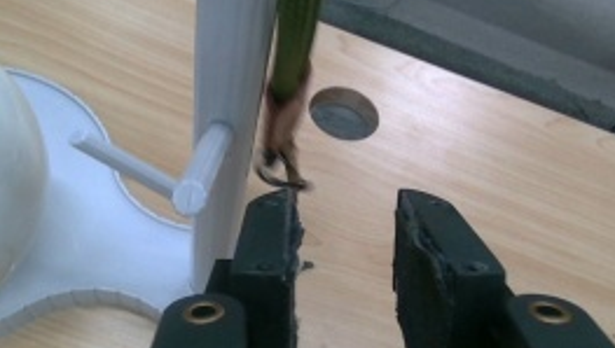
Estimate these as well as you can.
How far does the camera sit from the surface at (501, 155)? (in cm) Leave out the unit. 36.0
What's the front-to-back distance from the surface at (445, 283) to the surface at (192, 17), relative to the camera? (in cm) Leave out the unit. 30.6
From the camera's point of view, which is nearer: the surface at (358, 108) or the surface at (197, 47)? surface at (197, 47)
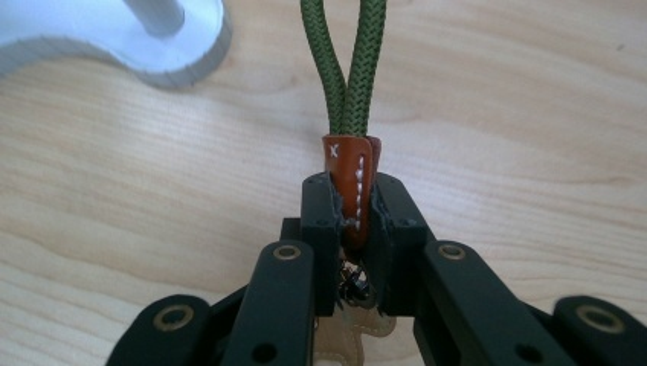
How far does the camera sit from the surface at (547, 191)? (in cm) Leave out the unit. 16.6
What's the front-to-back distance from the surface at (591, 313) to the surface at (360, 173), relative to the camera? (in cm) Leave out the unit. 3.4
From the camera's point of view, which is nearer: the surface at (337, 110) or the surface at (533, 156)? surface at (337, 110)
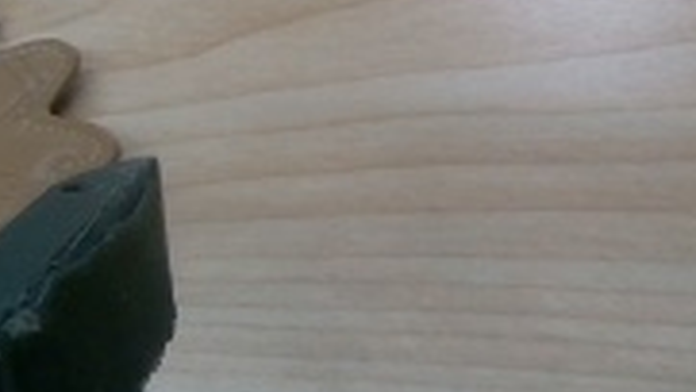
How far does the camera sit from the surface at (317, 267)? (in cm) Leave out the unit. 13.4
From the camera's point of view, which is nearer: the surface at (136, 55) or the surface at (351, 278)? surface at (351, 278)
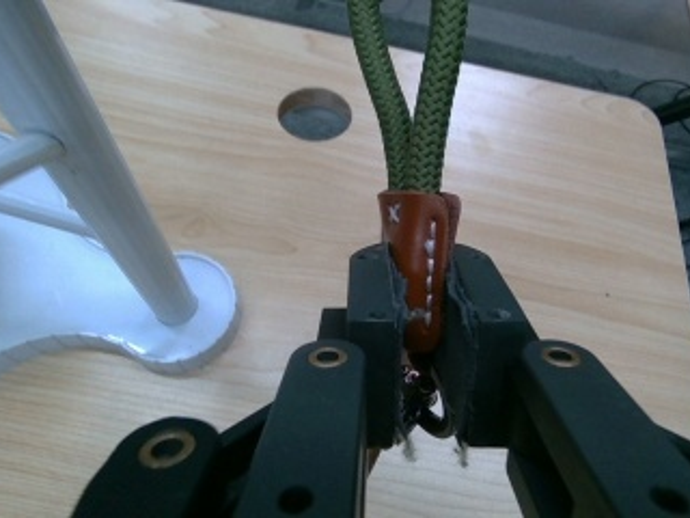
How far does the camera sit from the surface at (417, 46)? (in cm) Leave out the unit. 135.4
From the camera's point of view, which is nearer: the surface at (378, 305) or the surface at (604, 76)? surface at (378, 305)
